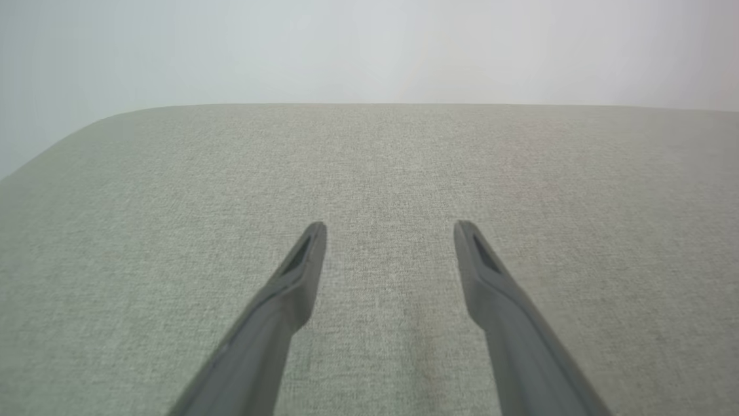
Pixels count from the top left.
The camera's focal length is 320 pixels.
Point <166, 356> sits fifteen centimetres from the camera.
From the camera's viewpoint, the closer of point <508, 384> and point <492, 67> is point <508, 384>.
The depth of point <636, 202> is twenty-two centimetres.
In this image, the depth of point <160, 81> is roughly fifty-five centimetres.
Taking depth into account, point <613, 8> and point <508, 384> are sixty-nine centimetres apart.
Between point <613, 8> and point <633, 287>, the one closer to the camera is point <633, 287>.
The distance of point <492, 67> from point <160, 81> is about fifty-seven centimetres.
